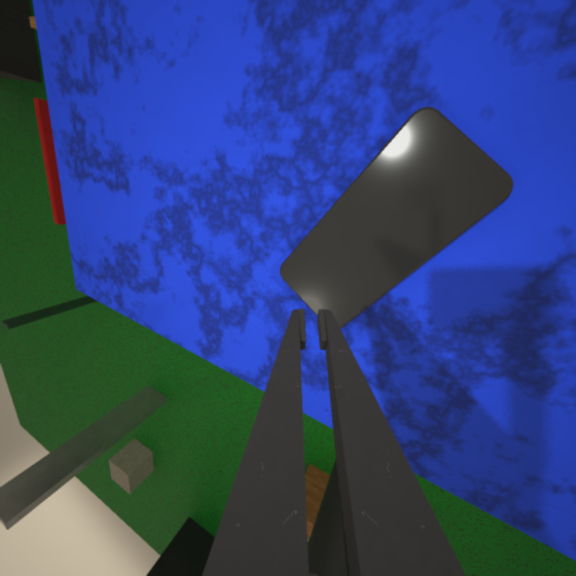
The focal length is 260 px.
[request] How much lateral travel brings the tool tip in line with the phone, in mm?
[reply] Looks like 65 millimeters right.
[request] distance from camera to the phone, in mm?
[reply] Depth: 184 millimeters.
[request] Is the spot at pixel 571,97 positioned to the left or right of the gripper in this frame?
[reply] My answer: right.
[request] How far are the fingers' ends from the spot at pixel 404,185, in mm?
[reply] Close to 126 millimeters.
[request] Is the gap between the fingertips and the spot at pixel 114,101 smaller than 200 millimeters? Answer yes or no.
[reply] no
